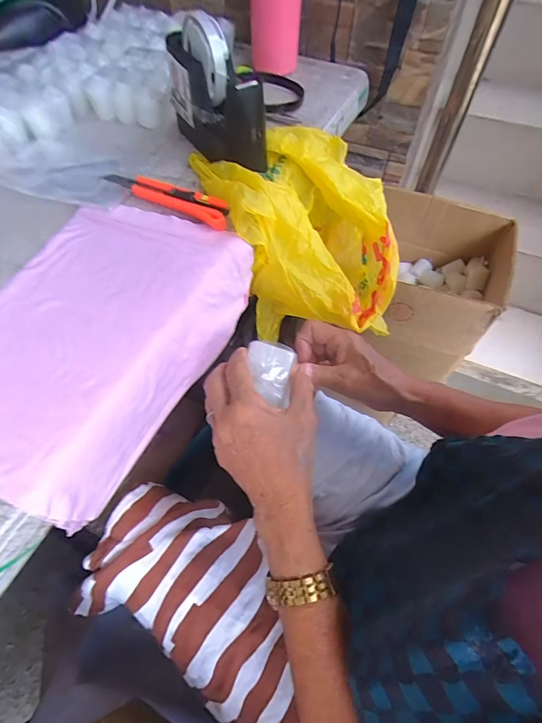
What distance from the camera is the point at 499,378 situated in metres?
1.081

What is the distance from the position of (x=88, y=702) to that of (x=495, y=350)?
132.2 cm

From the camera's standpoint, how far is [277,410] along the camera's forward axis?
0.924 feet

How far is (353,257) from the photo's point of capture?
592mm

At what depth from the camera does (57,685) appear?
405mm

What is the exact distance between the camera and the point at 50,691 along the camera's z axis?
15.77 inches

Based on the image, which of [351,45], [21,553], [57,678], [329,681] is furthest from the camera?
[351,45]

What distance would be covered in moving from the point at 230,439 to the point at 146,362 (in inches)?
4.73

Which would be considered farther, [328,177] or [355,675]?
[328,177]

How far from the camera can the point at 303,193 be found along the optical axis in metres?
0.483

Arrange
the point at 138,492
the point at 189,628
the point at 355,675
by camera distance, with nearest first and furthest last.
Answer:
the point at 355,675, the point at 189,628, the point at 138,492

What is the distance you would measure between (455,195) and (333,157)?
1000 mm

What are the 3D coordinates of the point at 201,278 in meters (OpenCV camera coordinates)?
(-0.073, -0.086, 0.371)

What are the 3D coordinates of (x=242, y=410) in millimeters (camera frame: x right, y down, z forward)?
(-21, 37, 267)

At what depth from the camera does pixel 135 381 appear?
0.323m

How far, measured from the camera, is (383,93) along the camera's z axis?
69.8cm

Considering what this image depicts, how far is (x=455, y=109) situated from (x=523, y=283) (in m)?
0.556

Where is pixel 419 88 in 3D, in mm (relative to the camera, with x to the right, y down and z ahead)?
(283, -519, 678)

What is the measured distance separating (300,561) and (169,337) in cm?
22.4

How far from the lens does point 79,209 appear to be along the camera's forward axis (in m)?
0.420

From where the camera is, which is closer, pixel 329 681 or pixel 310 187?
pixel 329 681

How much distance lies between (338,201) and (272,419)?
1.144ft

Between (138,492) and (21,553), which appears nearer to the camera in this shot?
(21,553)
